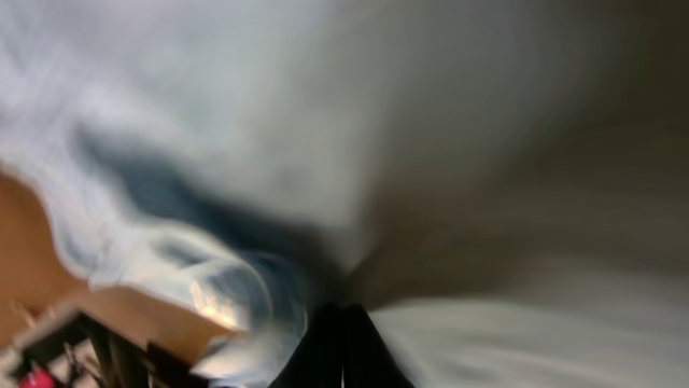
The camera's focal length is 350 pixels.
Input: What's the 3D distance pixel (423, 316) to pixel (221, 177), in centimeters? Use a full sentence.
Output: The actual distance between pixel (423, 316) and pixel (221, 177) is close to 8.1cm.
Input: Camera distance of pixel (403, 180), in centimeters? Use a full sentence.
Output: Pixel (403, 180) has a depth from the camera of 8.3cm.
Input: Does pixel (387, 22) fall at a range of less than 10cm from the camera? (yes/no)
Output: yes
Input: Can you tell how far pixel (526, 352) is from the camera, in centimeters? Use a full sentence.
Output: Pixel (526, 352) has a depth from the camera of 9.4cm.
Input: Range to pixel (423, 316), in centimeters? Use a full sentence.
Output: Pixel (423, 316) appears at a camera distance of 10.7cm.
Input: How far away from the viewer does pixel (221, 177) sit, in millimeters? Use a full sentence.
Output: Relative to the camera, pixel (221, 177) sits at a depth of 122mm.
